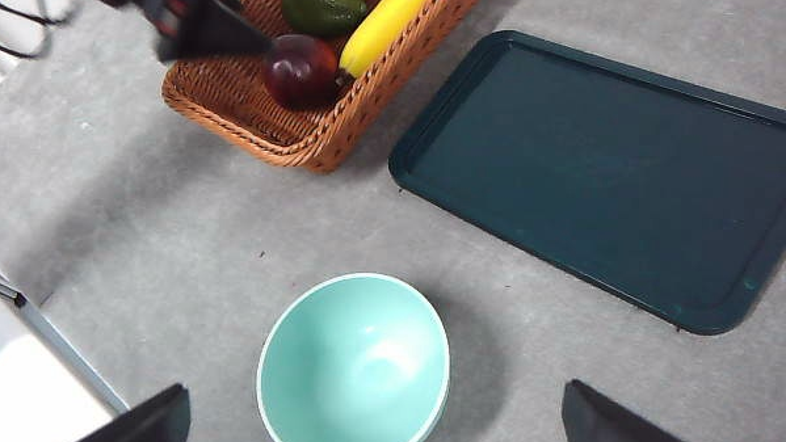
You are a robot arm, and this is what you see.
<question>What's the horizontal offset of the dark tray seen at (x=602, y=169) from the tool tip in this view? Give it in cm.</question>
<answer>16 cm right</answer>
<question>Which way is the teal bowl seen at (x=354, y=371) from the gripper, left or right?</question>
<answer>left</answer>
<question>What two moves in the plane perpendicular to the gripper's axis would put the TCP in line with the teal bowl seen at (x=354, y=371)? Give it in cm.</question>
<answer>2 cm left, 14 cm down</answer>
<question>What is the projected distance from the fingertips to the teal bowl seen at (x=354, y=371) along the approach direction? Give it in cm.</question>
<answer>24 cm</answer>
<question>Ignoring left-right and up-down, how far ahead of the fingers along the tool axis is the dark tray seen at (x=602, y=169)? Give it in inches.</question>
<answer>12 in</answer>
